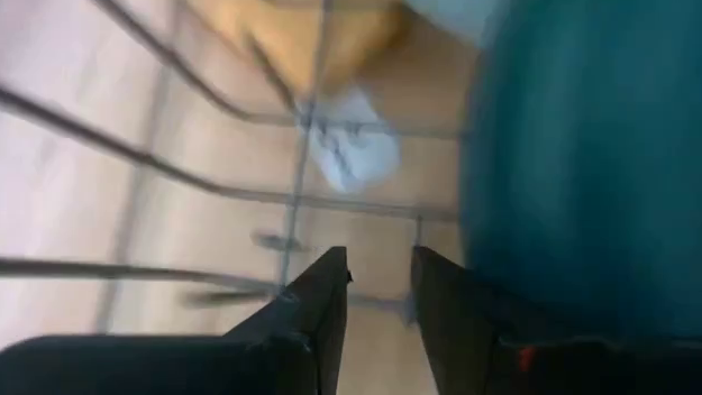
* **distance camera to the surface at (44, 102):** 17 cm
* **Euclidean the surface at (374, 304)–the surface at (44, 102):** 17 cm
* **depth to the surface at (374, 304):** 14 cm
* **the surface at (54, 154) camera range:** 16 cm
